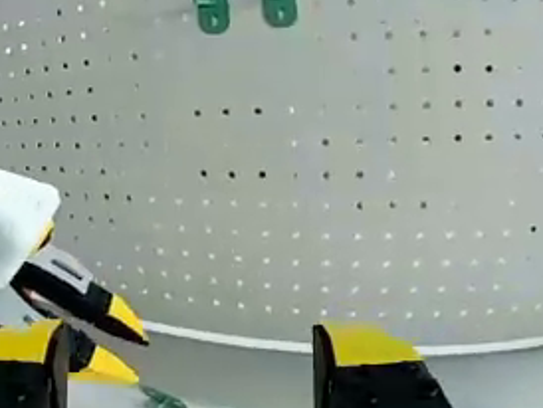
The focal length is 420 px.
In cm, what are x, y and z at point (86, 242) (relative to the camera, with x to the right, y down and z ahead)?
(-18.9, 4.5, 40.6)

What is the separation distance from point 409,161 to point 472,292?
0.448 feet

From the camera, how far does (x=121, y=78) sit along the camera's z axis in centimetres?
32.9

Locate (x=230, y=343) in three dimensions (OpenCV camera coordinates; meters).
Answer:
(-0.035, 0.141, 0.406)

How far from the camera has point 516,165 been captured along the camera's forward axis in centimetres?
29.0

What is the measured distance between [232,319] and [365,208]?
168 millimetres

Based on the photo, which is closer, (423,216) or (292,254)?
(423,216)

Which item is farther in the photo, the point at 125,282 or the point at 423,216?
the point at 125,282

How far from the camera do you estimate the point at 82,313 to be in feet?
0.929

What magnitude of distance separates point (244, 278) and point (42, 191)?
0.203 metres

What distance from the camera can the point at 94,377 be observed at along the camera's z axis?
0.855 feet

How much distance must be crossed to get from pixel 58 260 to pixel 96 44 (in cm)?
18.8

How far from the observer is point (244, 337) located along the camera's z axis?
0.403 meters

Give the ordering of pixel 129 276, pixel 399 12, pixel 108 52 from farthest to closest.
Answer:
pixel 129 276 → pixel 108 52 → pixel 399 12

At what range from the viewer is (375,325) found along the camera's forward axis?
0.367 metres

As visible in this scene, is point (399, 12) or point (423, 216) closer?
point (399, 12)

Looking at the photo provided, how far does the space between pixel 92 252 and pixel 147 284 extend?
0.225 ft

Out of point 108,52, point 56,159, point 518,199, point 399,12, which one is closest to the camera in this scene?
point 399,12

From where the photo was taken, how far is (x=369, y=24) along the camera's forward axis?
0.275 metres

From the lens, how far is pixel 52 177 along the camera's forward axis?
0.387 meters

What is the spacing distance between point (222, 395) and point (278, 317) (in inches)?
3.47

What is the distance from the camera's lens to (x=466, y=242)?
0.321m

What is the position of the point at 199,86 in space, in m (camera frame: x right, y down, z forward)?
(-0.056, -0.092, 0.317)
